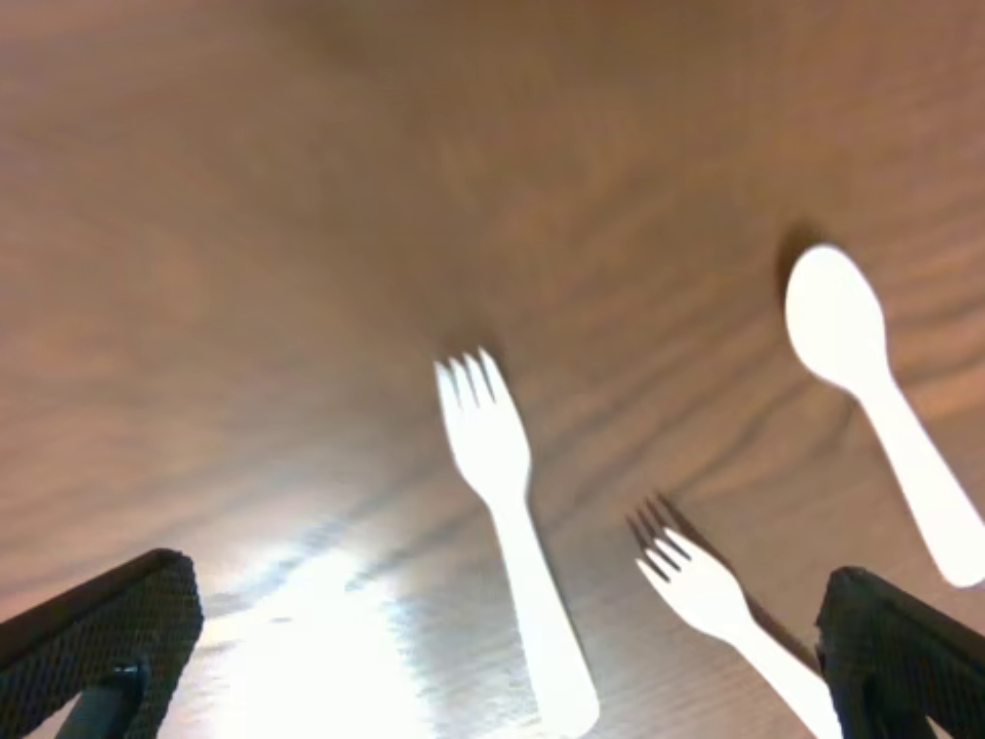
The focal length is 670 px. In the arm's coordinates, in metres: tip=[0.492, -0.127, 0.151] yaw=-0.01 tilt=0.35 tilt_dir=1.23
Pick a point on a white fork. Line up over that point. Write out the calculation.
White fork: at (483, 423)
Going straight down, the gripper lands at: (456, 421)
Offset right in the image ≈ 0.010 m
Offset up in the image ≈ -0.001 m
Image right, in the arm's axes = (cos(yaw), sin(yaw)) = (cos(-0.01), sin(-0.01)) = (1.000, -0.010)
Image up, in the arm's axes = (-sin(yaw), cos(yaw)) = (0.010, 1.000)
Move = offset right * image right + offset up * image up = 0.010 * (1.000, -0.010) + (-0.001) * (0.010, 1.000) = (0.010, -0.001) m
New position = tip + move = (0.492, -0.127) + (0.010, -0.001) = (0.502, -0.128) m
Distance to move = sqrt(0.010^2 + (-0.001)^2) = 0.010 m
Lined up before the move (within 0.02 m)? 0.010 < 0.02, so yes
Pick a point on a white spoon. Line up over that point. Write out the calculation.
White spoon: at (834, 315)
Going straight down, the gripper lands at: (456, 421)
Offset right in the image ≈ 0.144 m
Offset up in the image ≈ 0.039 m
Image right, in the arm's axes = (cos(yaw), sin(yaw)) = (cos(-0.01), sin(-0.01)) = (1.000, -0.010)
Image up, in the arm's axes = (-sin(yaw), cos(yaw)) = (0.010, 1.000)
Move = offset right * image right + offset up * image up = 0.144 * (1.000, -0.010) + 0.039 * (0.010, 1.000) = (0.144, 0.038) m
New position = tip + move = (0.492, -0.127) + (0.144, 0.038) = (0.636, -0.089) m
Distance to move = sqrt(0.144^2 + 0.038^2) = 0.149 m
Lined up before the move (within 0.02 m)? 0.149 >= 0.02, so no
